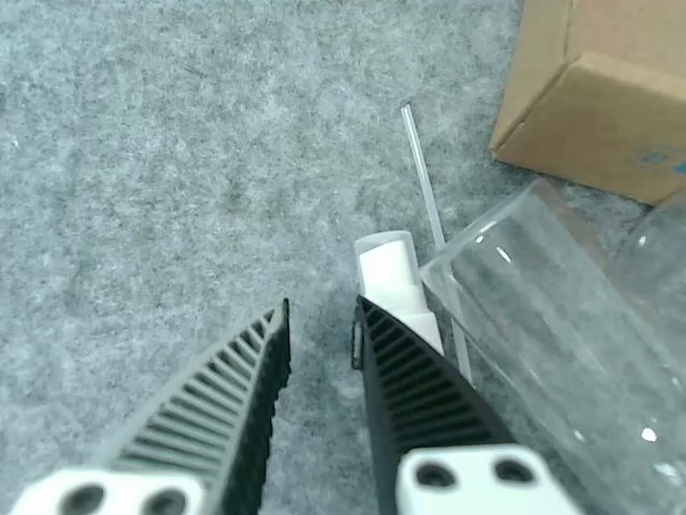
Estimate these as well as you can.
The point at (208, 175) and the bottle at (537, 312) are 10.8 centimeters apart.
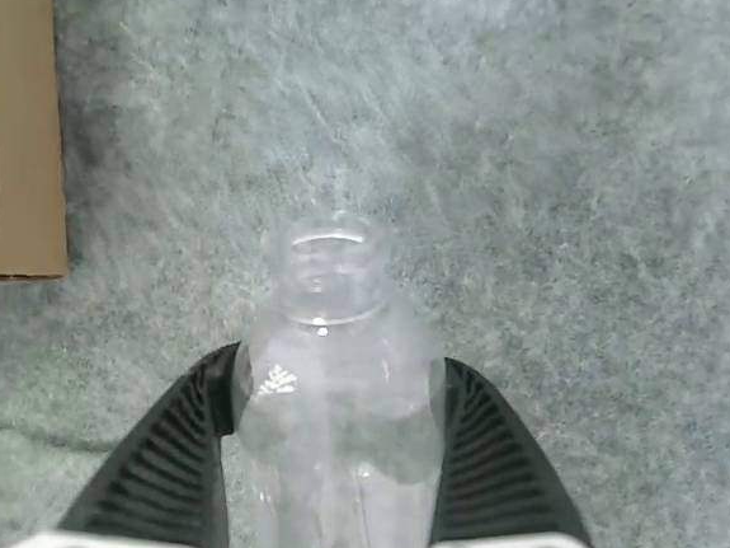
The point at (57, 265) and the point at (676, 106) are 24.1 centimeters apart.
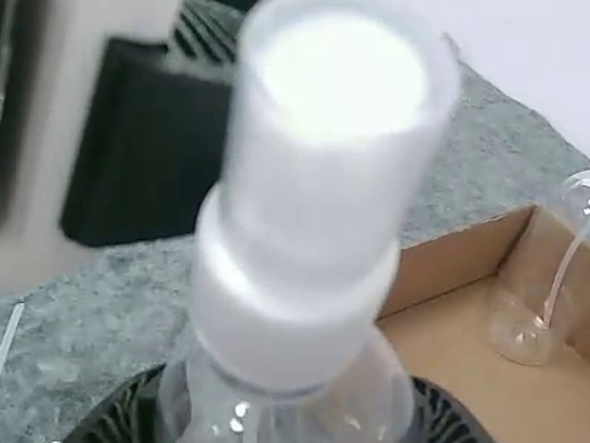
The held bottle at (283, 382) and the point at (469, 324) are 25.0 centimeters apart.
